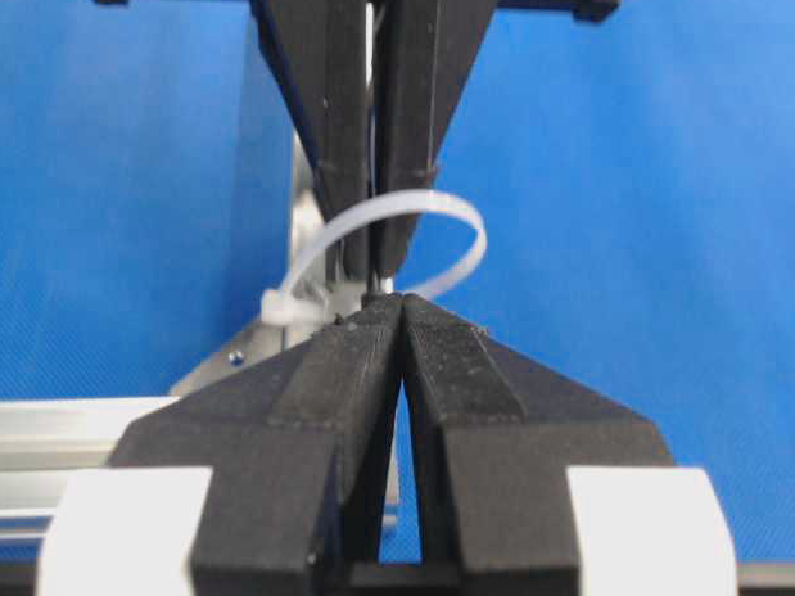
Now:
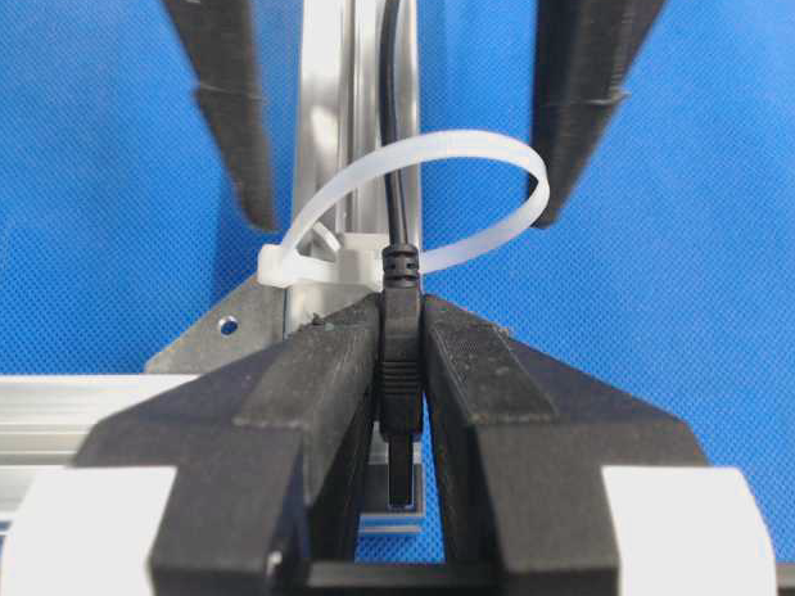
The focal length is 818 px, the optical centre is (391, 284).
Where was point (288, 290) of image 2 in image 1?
[285, 329]
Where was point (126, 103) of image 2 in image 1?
[149, 191]
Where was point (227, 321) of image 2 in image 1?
[235, 356]
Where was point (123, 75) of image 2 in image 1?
[147, 168]
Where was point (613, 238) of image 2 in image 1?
[557, 292]
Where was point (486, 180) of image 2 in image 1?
[449, 247]
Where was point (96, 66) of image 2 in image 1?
[124, 161]
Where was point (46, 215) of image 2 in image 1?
[82, 281]
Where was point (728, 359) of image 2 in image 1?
[657, 388]
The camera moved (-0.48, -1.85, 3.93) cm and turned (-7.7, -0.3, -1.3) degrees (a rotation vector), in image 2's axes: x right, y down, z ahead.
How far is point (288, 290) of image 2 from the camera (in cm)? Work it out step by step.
In image 1: (285, 329)
Lens distortion: small
With the camera's turn undone = (285, 329) rotated by (7.7, 0.3, 1.3) degrees = (289, 217)
Parallax in y = 217 - 290 = -73 px
Pixels from centre = 217 - 284 = -67 px
Depth = (focal length * move down - pixels from centre * move ahead) / parallax = (818 * (-1.85) - (-67) * 3.93) / (-73) = (-1513.3 - (-263.31)) / (-73) = -1249.99 / (-73) = 17.1 cm
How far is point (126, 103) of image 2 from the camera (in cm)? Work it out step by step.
In image 1: (149, 191)
Lens distortion: small
With the camera's turn undone = (149, 191) rotated by (7.7, 0.3, 1.3) degrees = (151, 72)
Parallax in y = 72 - 103 = -31 px
Pixels from centre = 72 - 284 = -212 px
Depth = (focal length * move down - pixels from centre * move ahead) / parallax = (818 * (-1.85) - (-212) * 3.93) / (-31) = (-1513.3 - (-833.16)) / (-31) = -680.14 / (-31) = 21.9 cm
